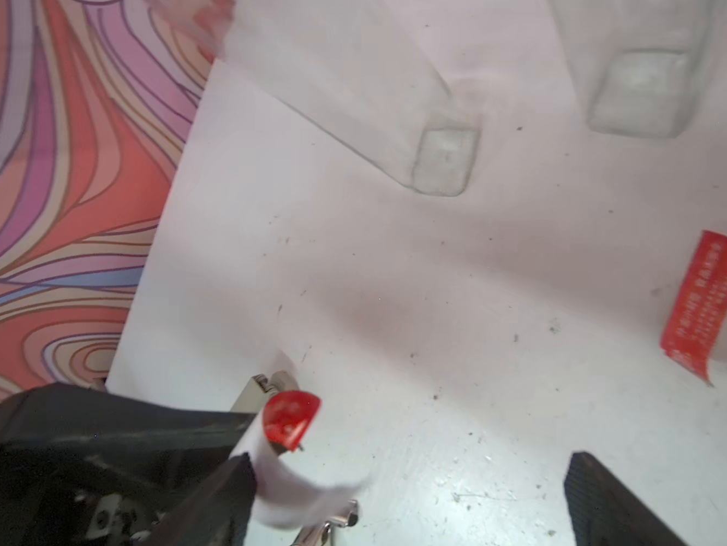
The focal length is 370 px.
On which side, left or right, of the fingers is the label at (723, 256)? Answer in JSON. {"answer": "right"}
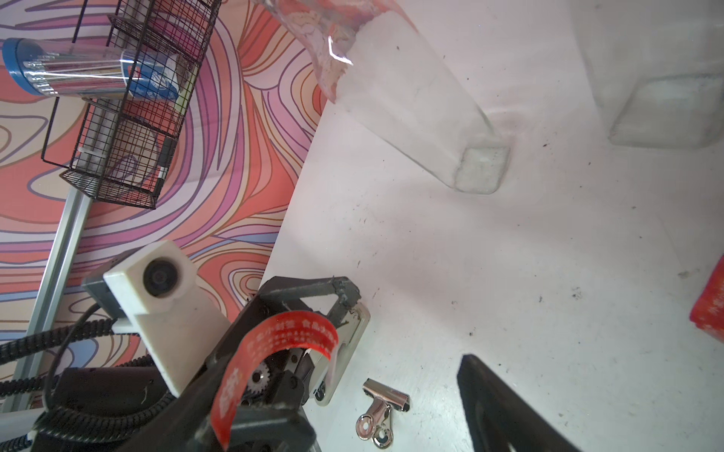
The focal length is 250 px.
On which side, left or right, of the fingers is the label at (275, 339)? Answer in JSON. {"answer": "left"}
